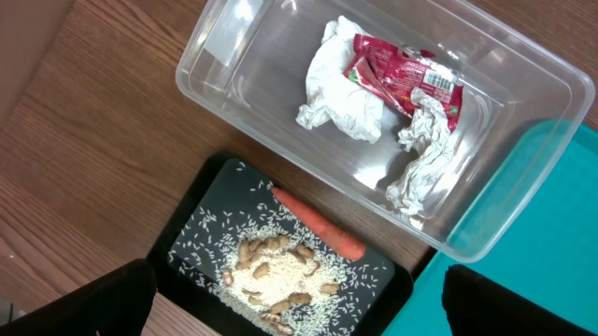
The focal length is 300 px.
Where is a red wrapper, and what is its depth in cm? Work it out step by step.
Location: (391, 71)
Endpoints: (352, 61), (462, 98)
Size in pixels = √((462 − 352)² + (98 − 61)²) = 116 px
Physical size ≈ 12.3 cm
Depth = focal length × physical size ÷ size in pixels = 300 × 12.3 ÷ 116 = 31.8 cm
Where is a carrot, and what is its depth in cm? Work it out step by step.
Location: (343, 243)
Endpoints: (277, 199), (362, 256)
Size in pixels = √((362 − 277)² + (256 − 199)²) = 102 px
Physical size ≈ 11.7 cm
Depth = focal length × physical size ÷ size in pixels = 300 × 11.7 ÷ 102 = 34.4 cm
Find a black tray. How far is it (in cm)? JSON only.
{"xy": [234, 183], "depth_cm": 37.3}
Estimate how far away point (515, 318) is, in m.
0.07
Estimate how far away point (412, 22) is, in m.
0.33
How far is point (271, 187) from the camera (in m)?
0.37
